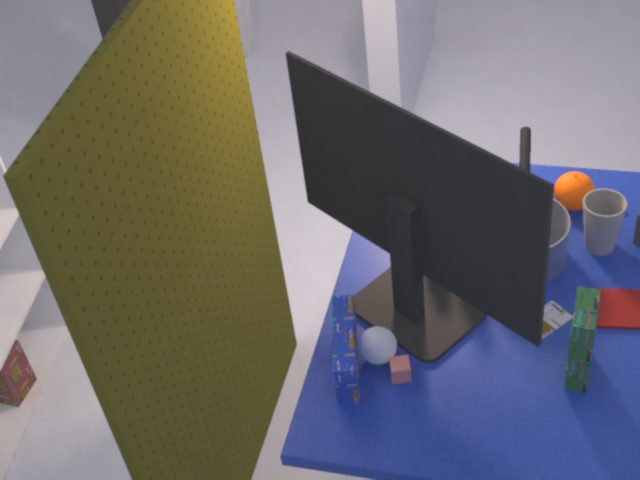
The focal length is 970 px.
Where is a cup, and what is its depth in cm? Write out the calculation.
Location: (602, 220)
Opposite edges: (605, 189), (605, 254)
Span in pixels = 254 - 189 = 65 px
Real span ≈ 12.4 cm
Depth = focal length * real span / span in pixels = 970 * 12.4 / 65 = 185.0 cm
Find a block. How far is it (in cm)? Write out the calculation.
Location: (400, 369)
Opposite edges: (398, 356), (402, 382)
Span in pixels = sqrt((402 - 398)^2 + (382 - 356)^2) = 26 px
Real span ≈ 4.5 cm
Depth = focal length * real span / span in pixels = 970 * 4.5 / 26 = 167.9 cm
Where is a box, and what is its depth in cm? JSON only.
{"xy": [582, 339], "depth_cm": 154.0}
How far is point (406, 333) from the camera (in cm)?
175.1
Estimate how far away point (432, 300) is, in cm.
180.3
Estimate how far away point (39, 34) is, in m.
4.134
